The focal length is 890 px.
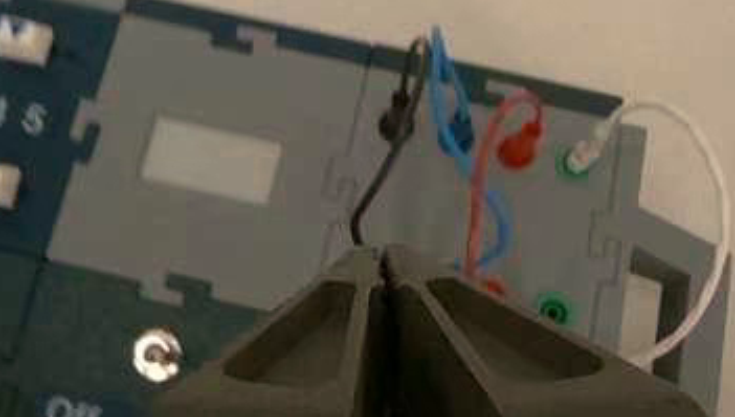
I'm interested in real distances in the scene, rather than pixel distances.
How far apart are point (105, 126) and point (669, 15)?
27.6 cm

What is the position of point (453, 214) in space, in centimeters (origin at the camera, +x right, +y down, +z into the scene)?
(3.0, 0.2, 32.3)

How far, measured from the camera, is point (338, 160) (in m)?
0.33

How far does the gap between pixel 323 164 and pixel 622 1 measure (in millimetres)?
200

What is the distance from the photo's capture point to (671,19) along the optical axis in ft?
1.43

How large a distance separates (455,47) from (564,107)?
107 millimetres

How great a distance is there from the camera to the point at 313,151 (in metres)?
0.33

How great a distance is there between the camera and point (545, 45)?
43.1cm

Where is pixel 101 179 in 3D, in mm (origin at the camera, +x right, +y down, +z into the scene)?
(-97, -11, 321)

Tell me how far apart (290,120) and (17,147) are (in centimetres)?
10.1

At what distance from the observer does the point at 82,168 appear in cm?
32.1

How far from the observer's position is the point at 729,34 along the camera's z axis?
43.5cm

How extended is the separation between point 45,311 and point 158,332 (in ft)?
0.13

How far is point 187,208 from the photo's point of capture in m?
0.32

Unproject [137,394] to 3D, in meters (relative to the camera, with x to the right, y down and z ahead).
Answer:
(-0.079, 0.063, 0.308)

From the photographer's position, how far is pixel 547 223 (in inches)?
12.79

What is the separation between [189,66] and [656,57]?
23.1 centimetres

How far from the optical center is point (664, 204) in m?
0.42
